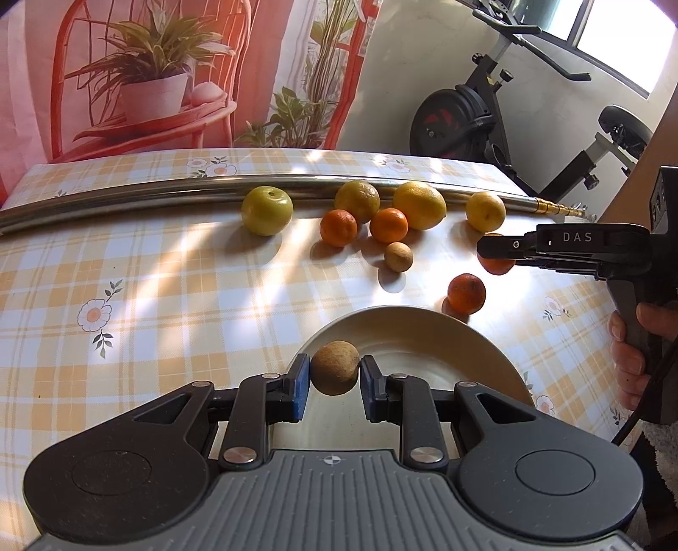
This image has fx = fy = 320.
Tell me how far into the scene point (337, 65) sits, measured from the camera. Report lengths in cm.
76.1
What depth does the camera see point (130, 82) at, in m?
0.373
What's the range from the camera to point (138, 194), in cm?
25.7
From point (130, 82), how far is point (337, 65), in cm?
60.6
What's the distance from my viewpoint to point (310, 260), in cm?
28.2
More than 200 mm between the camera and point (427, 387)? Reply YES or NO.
NO
